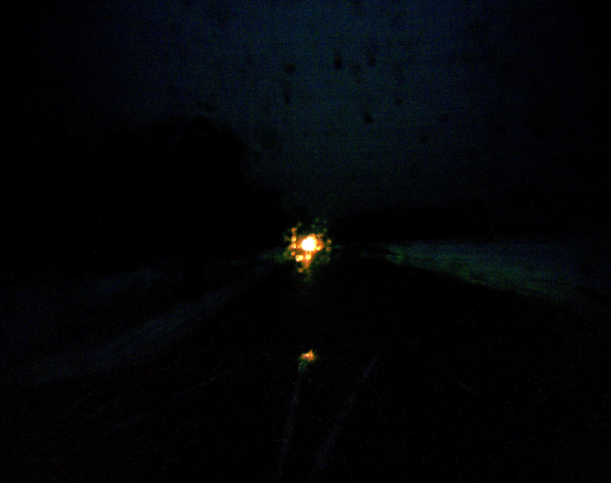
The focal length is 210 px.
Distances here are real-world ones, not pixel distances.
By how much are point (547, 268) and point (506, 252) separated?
278 inches

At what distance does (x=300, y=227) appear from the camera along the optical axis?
76.7 m

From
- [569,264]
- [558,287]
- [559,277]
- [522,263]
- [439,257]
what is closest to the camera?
[558,287]

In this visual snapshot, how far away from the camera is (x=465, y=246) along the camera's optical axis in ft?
74.7

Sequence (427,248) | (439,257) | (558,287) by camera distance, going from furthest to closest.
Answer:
1. (427,248)
2. (439,257)
3. (558,287)

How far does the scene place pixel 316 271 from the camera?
465 inches

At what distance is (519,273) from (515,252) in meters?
7.72

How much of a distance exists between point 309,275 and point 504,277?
28.4 ft

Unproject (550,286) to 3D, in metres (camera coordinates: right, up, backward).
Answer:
(8.71, -1.52, -7.68)

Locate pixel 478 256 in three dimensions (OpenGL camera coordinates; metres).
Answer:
(11.98, -0.88, -14.93)

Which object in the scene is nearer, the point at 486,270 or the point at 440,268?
the point at 486,270

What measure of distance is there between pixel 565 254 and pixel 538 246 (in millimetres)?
6027

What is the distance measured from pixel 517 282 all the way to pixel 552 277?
4.74 ft

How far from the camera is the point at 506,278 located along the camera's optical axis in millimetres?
9414

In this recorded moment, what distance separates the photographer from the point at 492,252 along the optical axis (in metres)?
16.3

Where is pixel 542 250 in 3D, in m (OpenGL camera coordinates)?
(17.22, -0.49, -15.64)

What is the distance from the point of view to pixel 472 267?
11.9 metres

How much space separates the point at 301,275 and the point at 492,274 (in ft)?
30.1

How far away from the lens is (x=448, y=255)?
17.3 m

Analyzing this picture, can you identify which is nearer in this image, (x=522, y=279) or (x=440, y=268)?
(x=522, y=279)

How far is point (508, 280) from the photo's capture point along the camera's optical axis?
924cm

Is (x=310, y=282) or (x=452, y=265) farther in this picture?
(x=452, y=265)

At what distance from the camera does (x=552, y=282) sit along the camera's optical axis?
8292 millimetres
